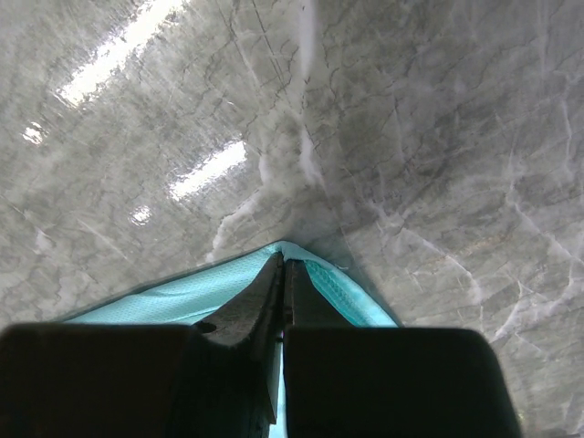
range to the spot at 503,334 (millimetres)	188
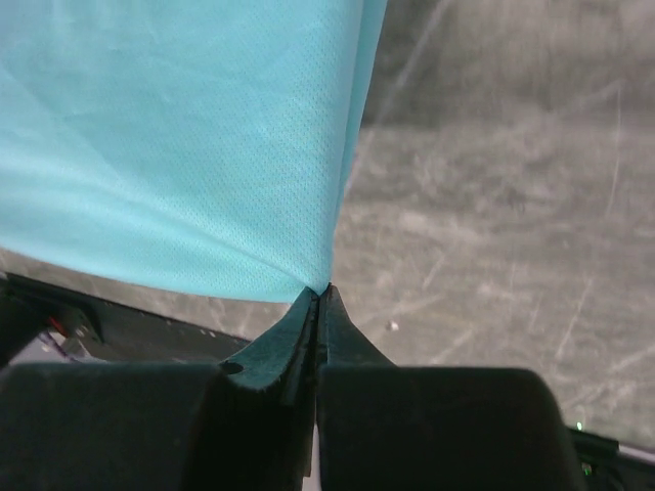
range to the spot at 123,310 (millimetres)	427
